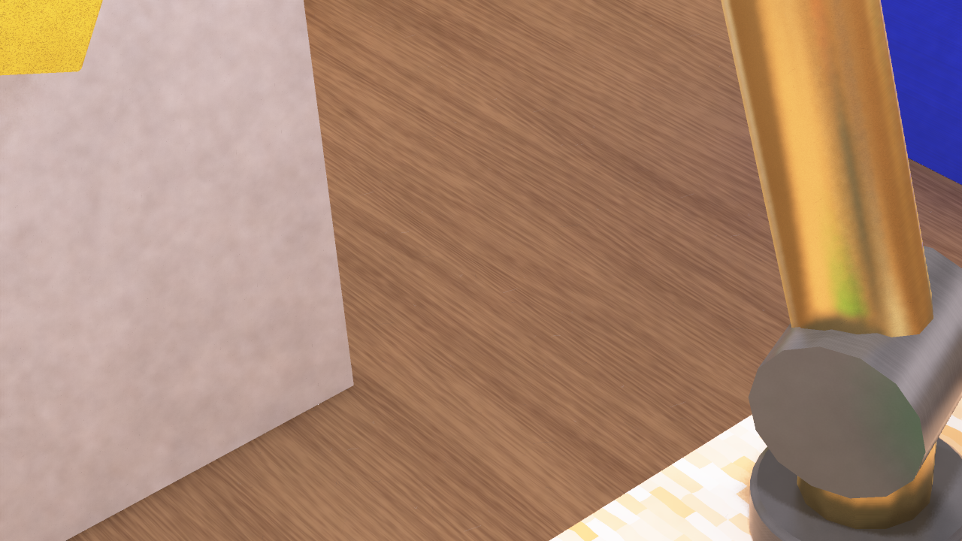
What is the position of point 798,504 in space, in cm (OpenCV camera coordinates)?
(18.1, 13.3, 113.3)

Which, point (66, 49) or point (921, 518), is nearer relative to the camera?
point (921, 518)

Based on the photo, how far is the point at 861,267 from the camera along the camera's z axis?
102.0cm

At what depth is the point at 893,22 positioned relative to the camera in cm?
297.3

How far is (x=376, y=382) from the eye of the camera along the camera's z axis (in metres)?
2.71

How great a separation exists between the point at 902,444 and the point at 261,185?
1.50 metres

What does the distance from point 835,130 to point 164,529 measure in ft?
5.49

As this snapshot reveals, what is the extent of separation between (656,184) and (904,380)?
2047 mm

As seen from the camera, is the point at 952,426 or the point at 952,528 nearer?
the point at 952,528

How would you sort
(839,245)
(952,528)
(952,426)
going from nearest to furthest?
(839,245) < (952,528) < (952,426)

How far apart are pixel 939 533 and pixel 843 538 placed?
0.174 ft

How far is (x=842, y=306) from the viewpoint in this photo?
1.03 meters

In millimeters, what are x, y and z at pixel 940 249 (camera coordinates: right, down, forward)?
(665, -30, 2879)

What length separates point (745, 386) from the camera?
104.62 inches

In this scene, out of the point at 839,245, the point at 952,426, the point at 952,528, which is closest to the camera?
the point at 839,245

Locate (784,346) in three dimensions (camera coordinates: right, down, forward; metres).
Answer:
(0.161, 0.040, 1.055)

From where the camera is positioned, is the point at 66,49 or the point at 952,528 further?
the point at 66,49

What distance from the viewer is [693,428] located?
8.514 ft

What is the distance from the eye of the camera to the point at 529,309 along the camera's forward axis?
111.28 inches

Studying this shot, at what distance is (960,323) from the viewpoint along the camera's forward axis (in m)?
1.07

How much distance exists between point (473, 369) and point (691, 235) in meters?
0.43

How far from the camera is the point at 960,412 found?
1.24m

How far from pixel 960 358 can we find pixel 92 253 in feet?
4.74
